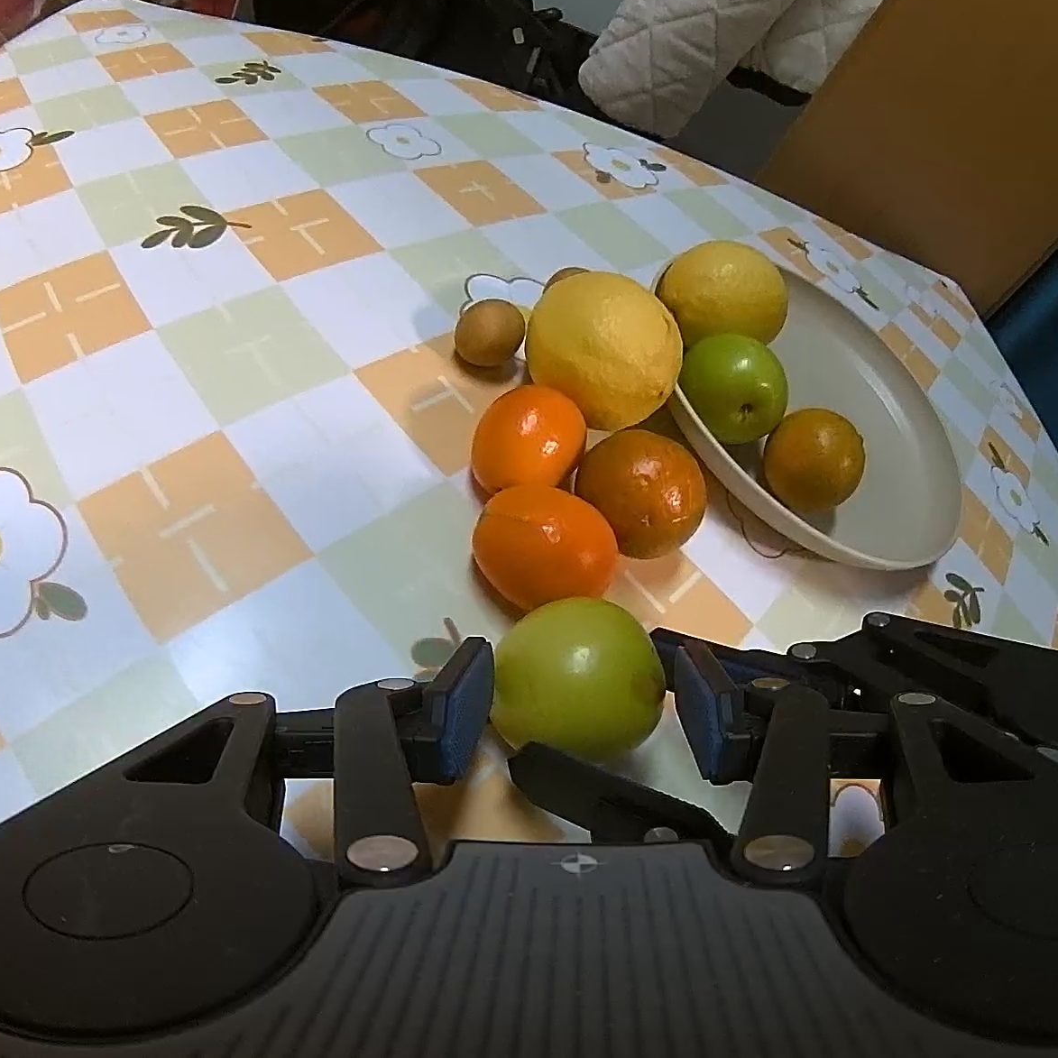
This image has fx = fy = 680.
Query: What's the actual width across the yellow lemon @ column 603, row 343 (mm)? Roughly is fine. Leave out the unit.
Result: 58
Query: So how far away from us is the cream plate in this picture (mm)? Roughly is fine. Leave out the unit.
Result: 312
